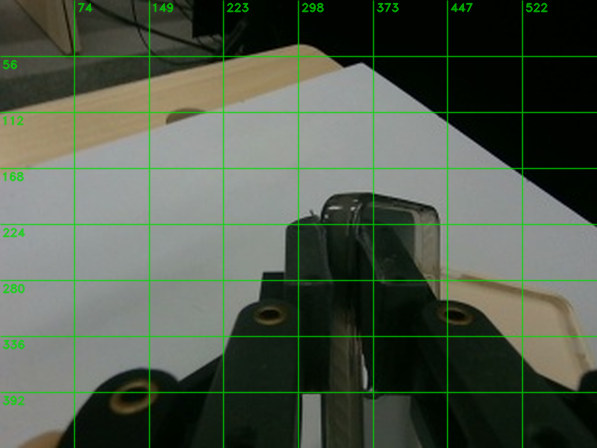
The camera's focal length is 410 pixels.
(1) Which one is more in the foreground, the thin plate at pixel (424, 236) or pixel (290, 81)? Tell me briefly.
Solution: The thin plate at pixel (424, 236), it seems.
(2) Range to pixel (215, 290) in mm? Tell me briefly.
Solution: Looks like 271 mm.
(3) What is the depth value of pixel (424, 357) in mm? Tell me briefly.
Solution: Its depth is about 68 mm.
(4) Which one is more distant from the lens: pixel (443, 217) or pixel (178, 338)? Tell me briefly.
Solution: The farther one is pixel (443, 217).
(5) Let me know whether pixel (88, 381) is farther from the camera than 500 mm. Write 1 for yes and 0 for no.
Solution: 0
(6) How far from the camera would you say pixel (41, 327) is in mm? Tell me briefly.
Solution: It's about 232 mm away.
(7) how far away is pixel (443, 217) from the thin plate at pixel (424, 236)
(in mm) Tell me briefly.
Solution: Looks like 256 mm.
